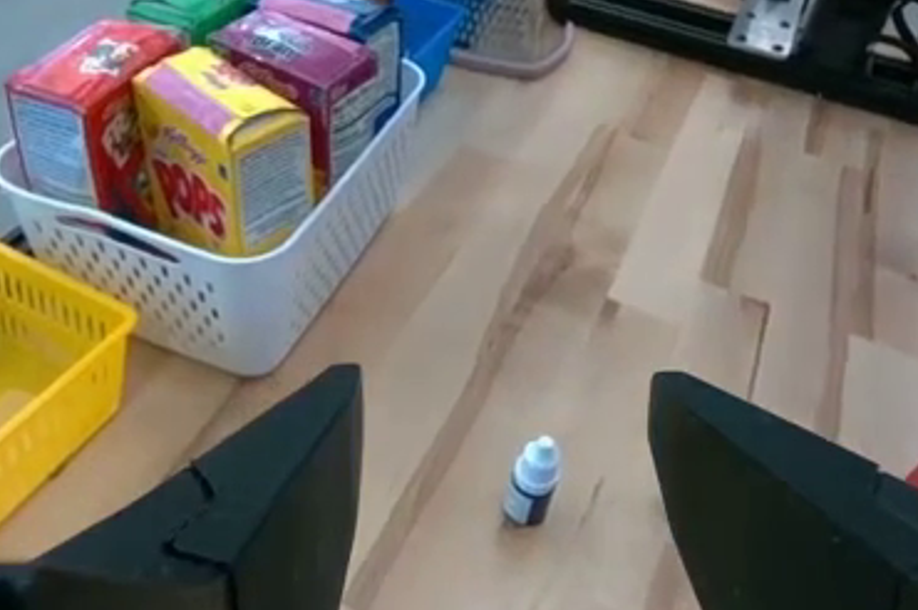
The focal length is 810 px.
[INFO] fingertip-to-small white-capped bottle distance: 9 inches
